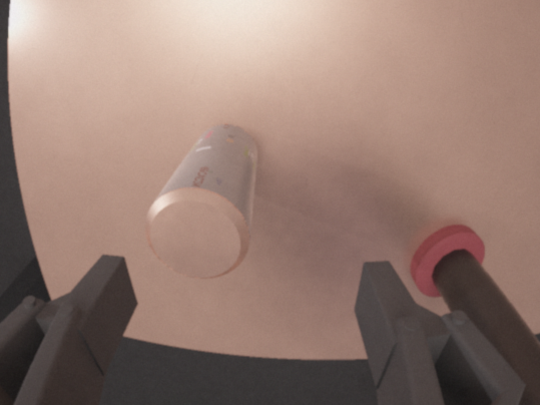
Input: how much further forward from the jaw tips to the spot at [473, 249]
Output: roughly 16.1 centimetres
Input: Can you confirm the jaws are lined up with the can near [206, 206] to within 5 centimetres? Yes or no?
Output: yes
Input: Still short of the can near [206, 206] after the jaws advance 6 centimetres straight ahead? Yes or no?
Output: no
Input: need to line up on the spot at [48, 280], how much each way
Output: left 28.1 centimetres, down 17.1 centimetres
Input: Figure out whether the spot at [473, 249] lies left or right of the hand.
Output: right
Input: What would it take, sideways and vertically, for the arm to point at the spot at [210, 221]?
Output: left 1.7 centimetres, up 0.5 centimetres
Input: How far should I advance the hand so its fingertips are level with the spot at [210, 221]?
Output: roughly 4.1 centimetres
